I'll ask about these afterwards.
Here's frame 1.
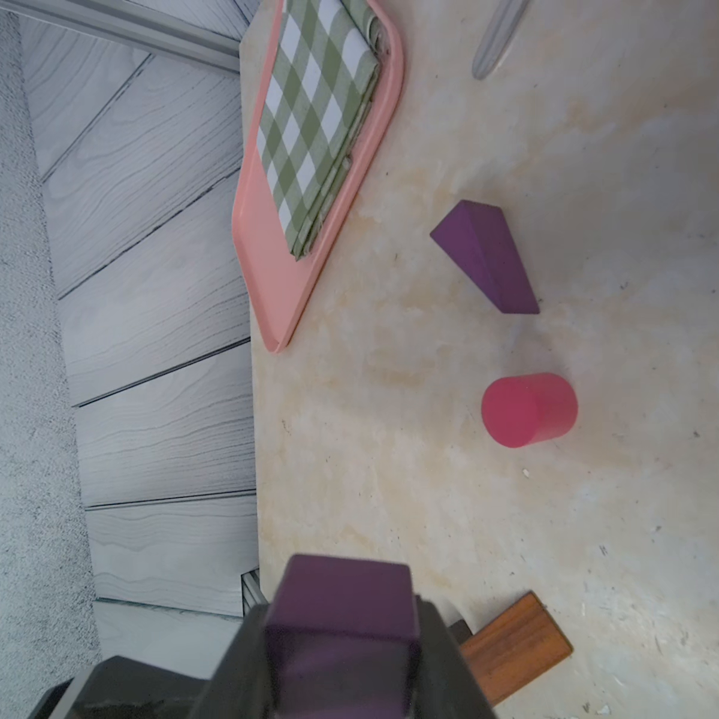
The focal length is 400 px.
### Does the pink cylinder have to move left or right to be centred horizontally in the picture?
Left

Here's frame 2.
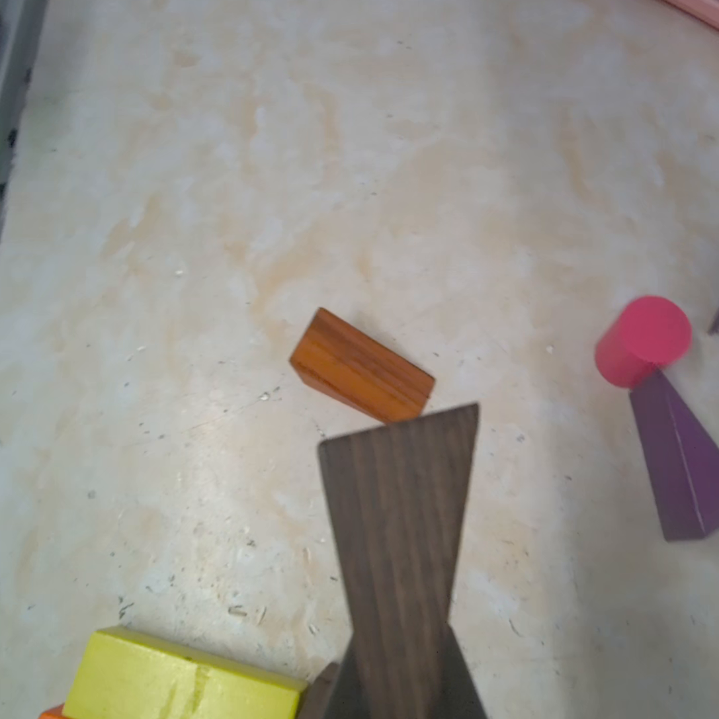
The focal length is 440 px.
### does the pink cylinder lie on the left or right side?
Right

